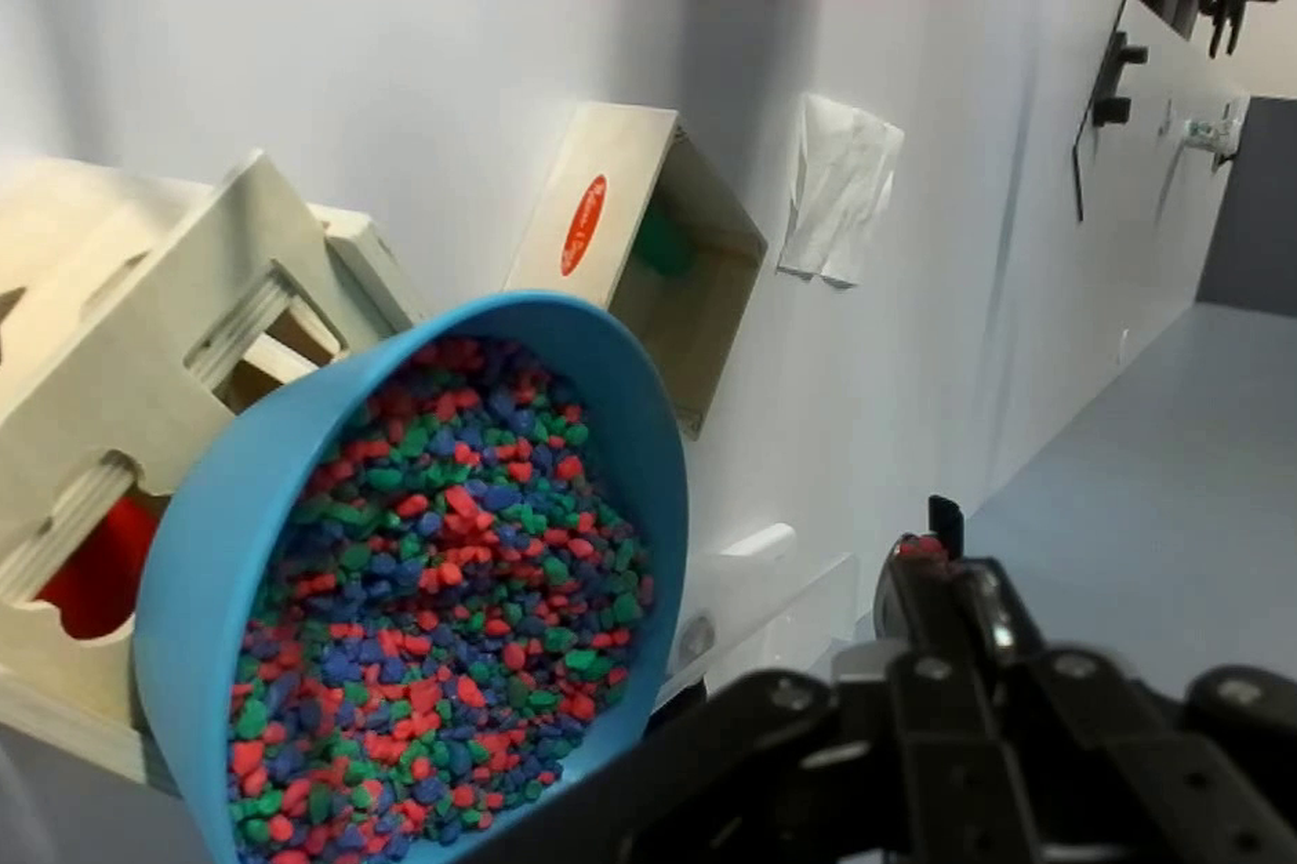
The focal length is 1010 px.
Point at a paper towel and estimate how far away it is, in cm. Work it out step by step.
Pixel: (842, 195)
Edges: (814, 279), (856, 106)
Size in the image = √((856 - 814)² + (279 - 106)²) = 178 px
Real size ≈ 13.6 cm
Distance = focal length × real size / size in the image = 1010 × 13.6 / 178 = 77.2 cm
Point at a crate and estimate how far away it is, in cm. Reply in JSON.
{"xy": [627, 153], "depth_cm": 49.9}
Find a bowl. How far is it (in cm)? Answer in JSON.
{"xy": [202, 552], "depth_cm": 19.6}
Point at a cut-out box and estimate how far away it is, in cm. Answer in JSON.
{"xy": [62, 442], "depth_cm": 21.5}
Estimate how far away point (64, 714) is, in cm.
21.3
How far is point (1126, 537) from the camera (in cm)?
150.9
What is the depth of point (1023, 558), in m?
1.40
